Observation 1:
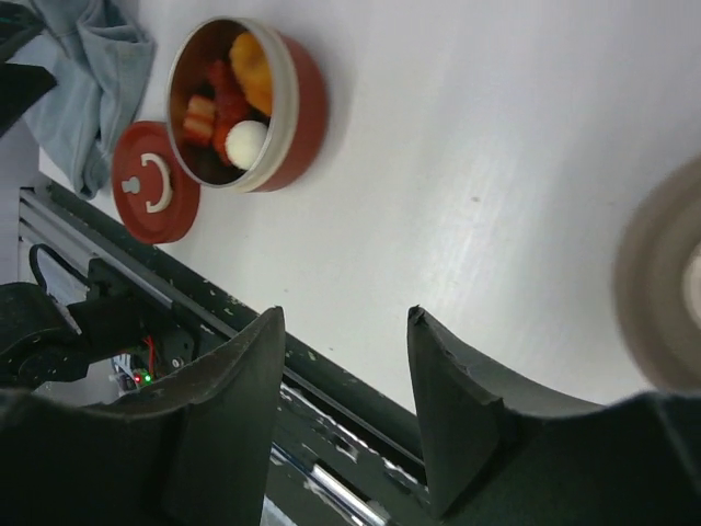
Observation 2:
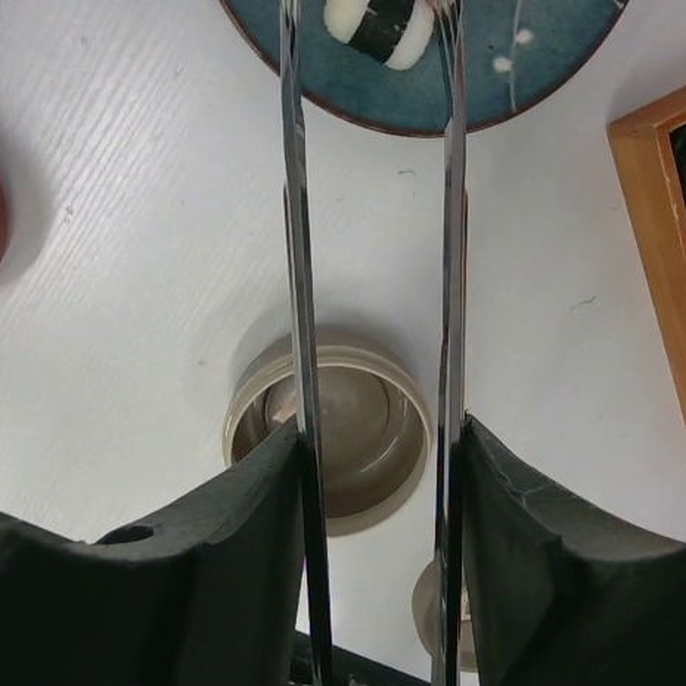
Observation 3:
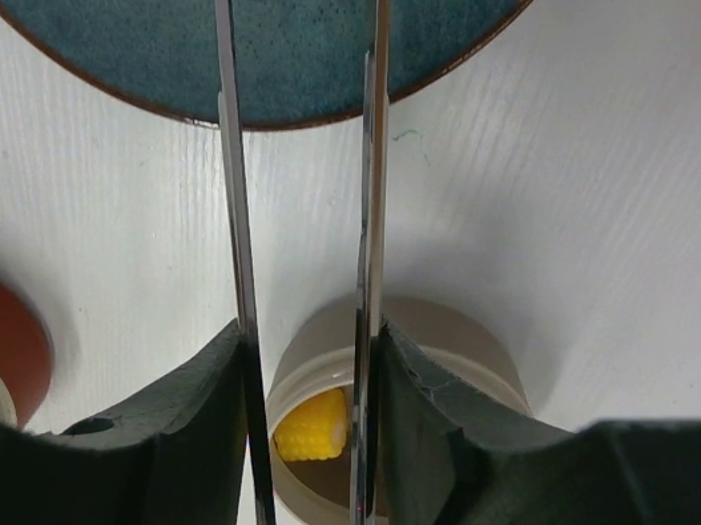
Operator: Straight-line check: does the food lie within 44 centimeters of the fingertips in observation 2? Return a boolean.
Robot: True
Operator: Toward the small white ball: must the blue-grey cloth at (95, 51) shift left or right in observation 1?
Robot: Right.
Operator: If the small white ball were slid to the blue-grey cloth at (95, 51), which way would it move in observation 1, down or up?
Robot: Up.
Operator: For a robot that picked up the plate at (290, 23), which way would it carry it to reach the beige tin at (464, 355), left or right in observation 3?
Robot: Right.
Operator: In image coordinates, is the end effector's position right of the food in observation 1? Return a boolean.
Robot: True
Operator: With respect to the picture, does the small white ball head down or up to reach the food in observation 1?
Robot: Up.
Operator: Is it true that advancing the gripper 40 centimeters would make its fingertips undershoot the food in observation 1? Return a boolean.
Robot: False
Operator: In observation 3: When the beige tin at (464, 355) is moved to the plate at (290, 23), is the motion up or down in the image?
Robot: Up.
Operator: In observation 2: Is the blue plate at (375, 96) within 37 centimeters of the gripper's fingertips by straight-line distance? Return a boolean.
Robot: True
